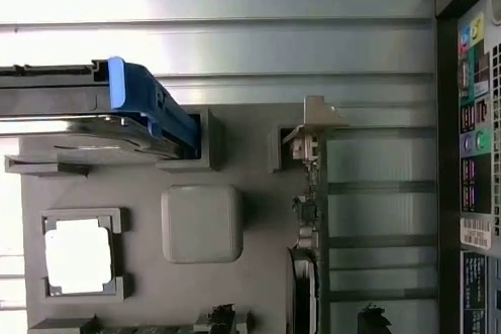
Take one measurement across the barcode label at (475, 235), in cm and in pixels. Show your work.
Actual span ≈ 1.8 cm
Endpoints: (475, 219), (475, 246)
Apparent span = 246 - 219 = 27 px
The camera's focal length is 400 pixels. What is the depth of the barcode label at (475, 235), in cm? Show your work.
Distance = focal length · actual span / apparent span = 400 · 1.8 / 27 = 26.7 cm
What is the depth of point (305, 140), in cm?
20.6
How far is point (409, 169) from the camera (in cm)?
28.8
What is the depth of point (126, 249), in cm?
28.1
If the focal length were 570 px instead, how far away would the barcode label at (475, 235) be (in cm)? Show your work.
Distance = focal length · actual span / apparent span = 570 · 1.8 / 27 = 38.0 cm
